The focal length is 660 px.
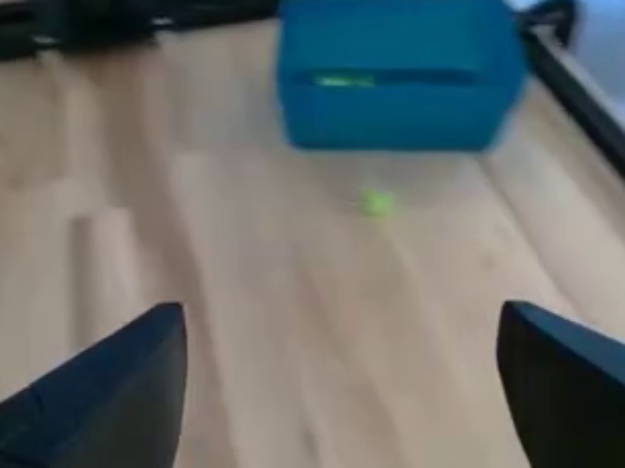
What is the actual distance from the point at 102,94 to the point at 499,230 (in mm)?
352

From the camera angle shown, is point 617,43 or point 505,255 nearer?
point 505,255

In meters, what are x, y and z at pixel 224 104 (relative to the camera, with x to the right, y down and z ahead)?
(-0.075, -0.111, 0.562)

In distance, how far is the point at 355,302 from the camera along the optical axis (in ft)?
1.407

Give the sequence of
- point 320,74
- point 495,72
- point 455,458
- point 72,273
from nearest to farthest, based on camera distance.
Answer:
point 455,458, point 72,273, point 495,72, point 320,74

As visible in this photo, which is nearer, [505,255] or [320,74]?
[505,255]

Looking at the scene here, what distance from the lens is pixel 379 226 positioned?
47.1 cm

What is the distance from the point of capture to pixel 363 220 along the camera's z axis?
47.4 cm

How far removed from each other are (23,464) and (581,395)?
64 millimetres

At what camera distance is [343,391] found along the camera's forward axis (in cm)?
38.8

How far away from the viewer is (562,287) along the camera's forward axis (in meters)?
0.437

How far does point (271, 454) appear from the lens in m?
0.363

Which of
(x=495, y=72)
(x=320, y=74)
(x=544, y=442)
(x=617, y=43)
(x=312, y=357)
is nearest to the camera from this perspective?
(x=544, y=442)

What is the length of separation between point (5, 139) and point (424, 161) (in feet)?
1.117

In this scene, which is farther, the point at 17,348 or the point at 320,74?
the point at 320,74

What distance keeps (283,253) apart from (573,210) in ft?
0.694

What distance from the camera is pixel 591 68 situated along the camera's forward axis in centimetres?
203.7

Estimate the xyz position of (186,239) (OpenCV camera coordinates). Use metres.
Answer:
(-0.089, 0.003, 0.463)

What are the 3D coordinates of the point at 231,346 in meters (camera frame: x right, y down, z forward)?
(-0.050, 0.069, 0.407)

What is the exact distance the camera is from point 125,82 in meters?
0.581

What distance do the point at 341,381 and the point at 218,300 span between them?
3.80 inches

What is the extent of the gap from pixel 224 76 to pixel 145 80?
0.071 metres

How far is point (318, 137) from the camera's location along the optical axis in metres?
0.511
